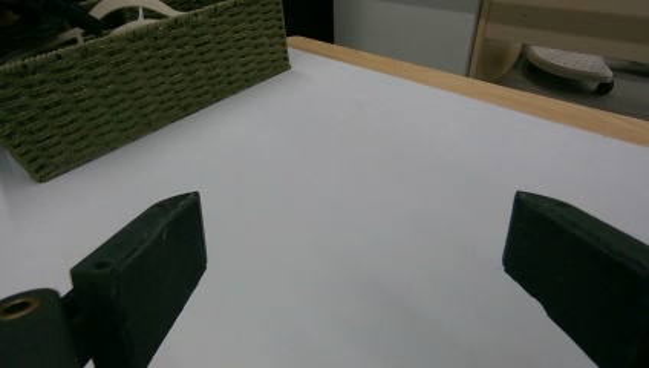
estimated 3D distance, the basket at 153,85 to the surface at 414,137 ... 319 millimeters.
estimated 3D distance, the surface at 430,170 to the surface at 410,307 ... 146 millimeters.
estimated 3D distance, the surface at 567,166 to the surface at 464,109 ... 131 millimeters.
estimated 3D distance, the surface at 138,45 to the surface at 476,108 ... 404 millimeters.
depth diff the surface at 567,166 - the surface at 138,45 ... -66 millimeters.
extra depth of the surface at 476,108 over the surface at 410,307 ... 180 millimeters.
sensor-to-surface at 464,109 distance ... 403 millimeters.
